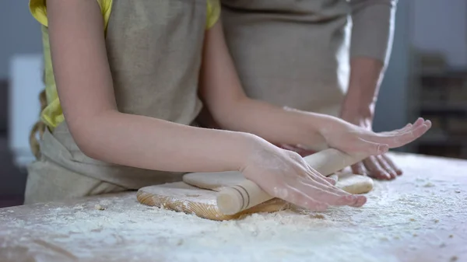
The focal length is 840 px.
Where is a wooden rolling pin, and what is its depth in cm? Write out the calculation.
Location: (258, 195)
Opposite edges: (217, 206), (366, 156)
Apparent span = sqrt((366 - 217)^2 + (206 - 156)^2) = 157 px
Actual span ≈ 20.5 cm
Depth = focal length * actual span / apparent span = 840 * 20.5 / 157 = 109.7 cm
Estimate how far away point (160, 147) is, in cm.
117.5
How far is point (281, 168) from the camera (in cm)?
111.1
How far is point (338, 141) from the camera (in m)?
1.388
